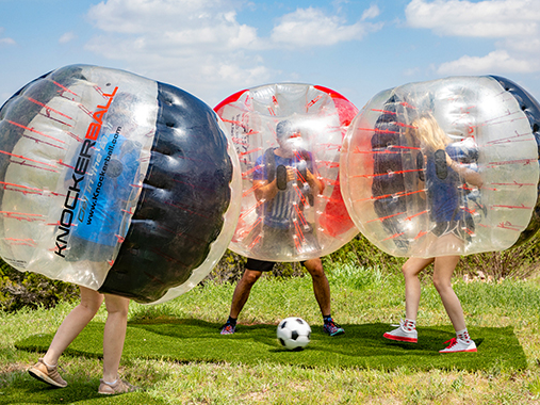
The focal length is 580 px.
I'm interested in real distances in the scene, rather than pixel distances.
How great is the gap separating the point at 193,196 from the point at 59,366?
2089 millimetres

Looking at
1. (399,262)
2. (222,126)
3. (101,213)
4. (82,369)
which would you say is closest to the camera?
(101,213)

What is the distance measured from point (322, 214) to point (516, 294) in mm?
3265

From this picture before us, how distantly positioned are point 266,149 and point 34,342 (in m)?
2.52

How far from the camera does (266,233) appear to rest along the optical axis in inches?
179

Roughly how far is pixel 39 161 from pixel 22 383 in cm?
176

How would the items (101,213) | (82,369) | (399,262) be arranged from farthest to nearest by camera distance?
(399,262) → (82,369) → (101,213)

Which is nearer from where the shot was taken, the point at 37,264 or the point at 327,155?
the point at 37,264

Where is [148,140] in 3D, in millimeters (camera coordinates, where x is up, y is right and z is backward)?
(328, -640, -3062)

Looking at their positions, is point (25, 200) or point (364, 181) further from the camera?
point (364, 181)

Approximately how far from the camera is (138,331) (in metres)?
5.36

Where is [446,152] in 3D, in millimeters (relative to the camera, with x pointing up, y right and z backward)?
(328, 1169, -3870)

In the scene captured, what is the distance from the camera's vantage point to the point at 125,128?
3.08 metres

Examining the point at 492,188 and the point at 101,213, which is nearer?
the point at 101,213

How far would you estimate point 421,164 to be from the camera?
3944 mm

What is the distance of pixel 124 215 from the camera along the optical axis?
2980mm

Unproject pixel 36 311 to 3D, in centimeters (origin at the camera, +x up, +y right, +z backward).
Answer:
(-124, -265, -658)

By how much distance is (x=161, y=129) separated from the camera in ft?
10.2

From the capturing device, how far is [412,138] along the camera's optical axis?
397 centimetres

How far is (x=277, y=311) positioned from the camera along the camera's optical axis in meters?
6.42

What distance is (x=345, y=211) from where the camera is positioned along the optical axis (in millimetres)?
4634

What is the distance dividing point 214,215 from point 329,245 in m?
1.68

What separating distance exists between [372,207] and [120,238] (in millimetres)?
1903
